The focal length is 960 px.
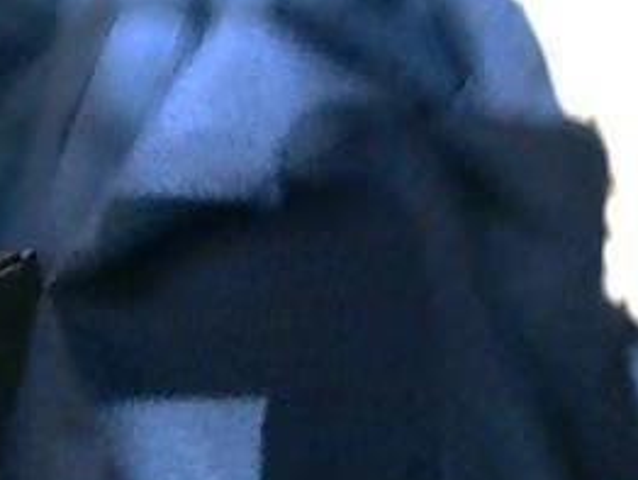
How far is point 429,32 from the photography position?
0.14m

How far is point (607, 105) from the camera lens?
0.13 m

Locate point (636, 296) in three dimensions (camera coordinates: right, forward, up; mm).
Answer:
(44, 132, -8)

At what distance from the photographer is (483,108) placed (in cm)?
13.8

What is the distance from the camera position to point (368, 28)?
142mm

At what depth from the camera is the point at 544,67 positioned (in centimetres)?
13.9

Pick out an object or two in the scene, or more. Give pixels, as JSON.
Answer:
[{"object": "navy cloth", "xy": [298, 366]}]

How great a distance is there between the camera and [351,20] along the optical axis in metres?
0.14

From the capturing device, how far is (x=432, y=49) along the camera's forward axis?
143 millimetres

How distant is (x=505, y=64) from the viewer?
0.14 meters

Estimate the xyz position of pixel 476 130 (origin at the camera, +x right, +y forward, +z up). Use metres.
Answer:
(0.023, 0.137, 0.016)
